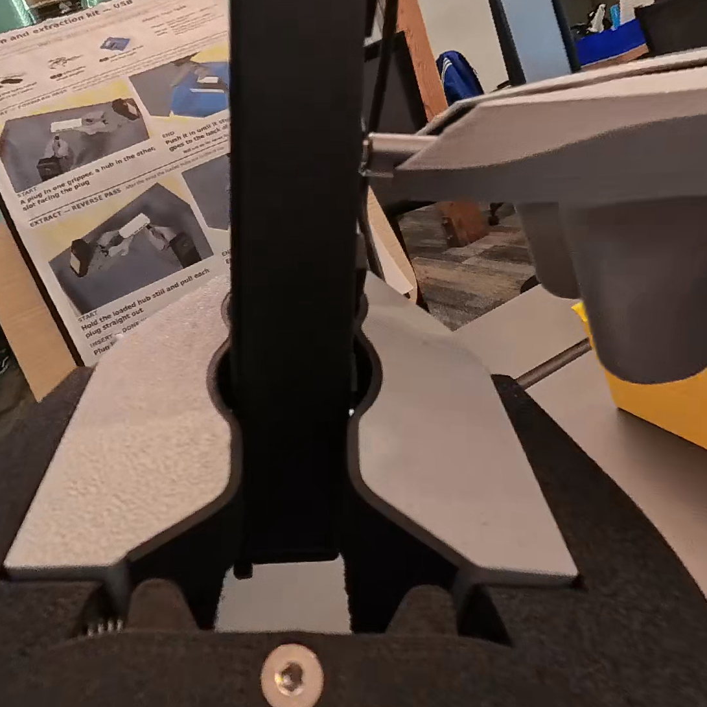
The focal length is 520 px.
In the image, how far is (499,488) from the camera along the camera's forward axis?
7.7 cm

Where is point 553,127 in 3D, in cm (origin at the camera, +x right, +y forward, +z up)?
(3.3, 9.0, 3.9)

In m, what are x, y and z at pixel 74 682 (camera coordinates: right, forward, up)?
(-0.027, 0.049, -0.030)

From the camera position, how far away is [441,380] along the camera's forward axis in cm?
9.5

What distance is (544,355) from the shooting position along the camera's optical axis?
599 mm

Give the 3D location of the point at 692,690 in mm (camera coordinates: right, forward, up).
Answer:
(33, 60, -33)

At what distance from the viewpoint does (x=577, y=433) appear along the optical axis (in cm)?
47.8

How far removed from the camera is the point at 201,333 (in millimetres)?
100

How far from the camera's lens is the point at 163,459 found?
0.245 feet

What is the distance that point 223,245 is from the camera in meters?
0.45

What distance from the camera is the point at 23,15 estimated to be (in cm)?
408.9

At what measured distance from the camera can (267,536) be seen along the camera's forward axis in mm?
98
